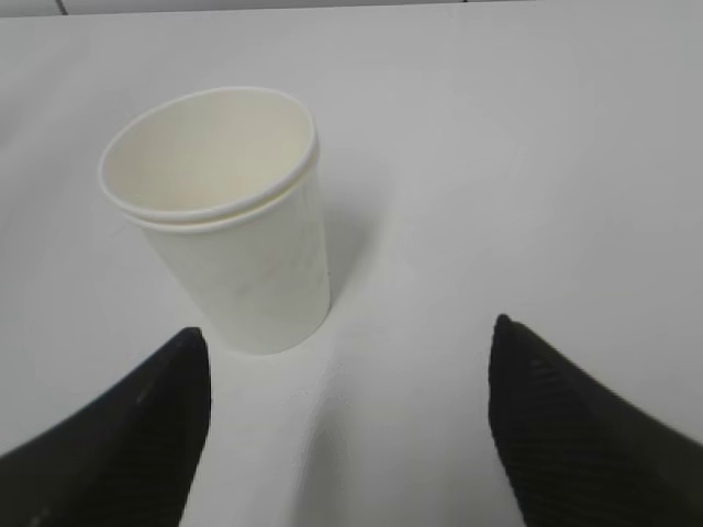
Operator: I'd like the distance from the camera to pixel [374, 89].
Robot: 37.2 cm
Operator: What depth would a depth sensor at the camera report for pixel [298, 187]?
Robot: 17.1 cm
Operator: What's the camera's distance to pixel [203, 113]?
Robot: 20.9 cm
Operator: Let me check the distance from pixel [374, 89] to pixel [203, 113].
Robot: 18.7 cm
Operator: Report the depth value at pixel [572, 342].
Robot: 21.3 cm
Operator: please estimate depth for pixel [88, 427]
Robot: 7.9 cm
